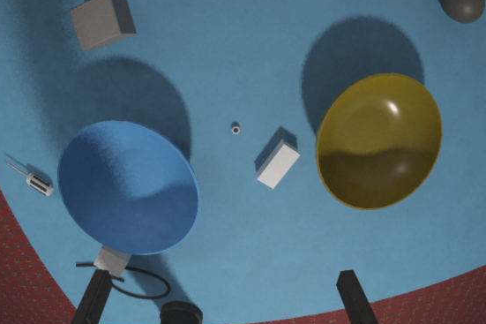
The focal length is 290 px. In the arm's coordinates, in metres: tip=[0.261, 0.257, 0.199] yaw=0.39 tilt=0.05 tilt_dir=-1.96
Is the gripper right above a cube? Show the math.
Cube: at (103, 20)
Where the gripper would land: (232, 118)
Gap right in the image ≈ -0.140 m
Gap up in the image ≈ 0.129 m
Image right, in the arm's axes = (cos(yaw), sin(yaw)) = (cos(0.39), sin(0.39)) = (0.925, 0.380)
Image up, in the arm's axes = (-sin(yaw), cos(yaw)) = (-0.380, 0.925)
Move = gap right × image right + gap up × image up = -0.140 × (0.925, 0.380) + 0.129 × (-0.380, 0.925) = (-0.179, 0.066) m
Goal = tip + move = (0.261, 0.257) + (-0.179, 0.066) = (0.082, 0.323) m
Length of the move = √((-0.179)² + 0.066²) = 0.191 m
Lined up (within 0.02 m)? 0.191 ≥ 0.02, so no
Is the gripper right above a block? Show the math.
Block: at (278, 164)
Where the gripper would land: (232, 118)
Gap right in the image ≈ 0.060 m
Gap up in the image ≈ -0.054 m
Image right, in the arm's axes = (cos(yaw), sin(yaw)) = (cos(0.39), sin(0.39)) = (0.925, 0.380)
Image up, in the arm's axes = (-sin(yaw), cos(yaw)) = (-0.380, 0.925)
Move = gap right × image right + gap up × image up = 0.060 × (0.925, 0.380) + (-0.054) × (-0.380, 0.925) = (0.076, -0.027) m
Goal = tip + move = (0.261, 0.257) + (0.076, -0.027) = (0.337, 0.230) m
Length of the move = √(0.076² + (-0.027)²) = 0.081 m
Lined up (within 0.02 m)? 0.081 ≥ 0.02, so no
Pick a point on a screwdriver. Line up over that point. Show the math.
Screwdriver: at (36, 182)
Where the gripper would land: (232, 118)
Gap right in the image ≈ -0.314 m
Gap up in the image ≈ -0.091 m
Image right, in the arm's axes = (cos(yaw), sin(yaw)) = (cos(0.39), sin(0.39)) = (0.925, 0.380)
Image up, in the arm's axes = (-sin(yaw), cos(yaw)) = (-0.380, 0.925)
Move = gap right × image right + gap up × image up = -0.314 × (0.925, 0.380) + (-0.091) × (-0.380, 0.925) = (-0.256, -0.203) m
Goal = tip + move = (0.261, 0.257) + (-0.256, -0.203) = (0.005, 0.054) m
Length of the move = √((-0.256)² + (-0.203)²) = 0.327 m
Lined up before the move (within 0.02 m)? 0.327 ≥ 0.02, so no
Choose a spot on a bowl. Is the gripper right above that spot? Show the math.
Bowl: at (129, 187)
Where the gripper would land: (232, 118)
Gap right in the image ≈ -0.150 m
Gap up in the image ≈ -0.103 m
Image right, in the arm's axes = (cos(yaw), sin(yaw)) = (cos(0.39), sin(0.39)) = (0.925, 0.380)
Image up, in the arm's axes = (-sin(yaw), cos(yaw)) = (-0.380, 0.925)
Move = gap right × image right + gap up × image up = -0.150 × (0.925, 0.380) + (-0.103) × (-0.380, 0.925) = (-0.100, -0.152) m
Goal = tip + move = (0.261, 0.257) + (-0.100, -0.152) = (0.161, 0.105) m
Length of the move = √((-0.100)² + (-0.152)²) = 0.182 m
Lined up (within 0.02 m)? 0.182 ≥ 0.02, so no
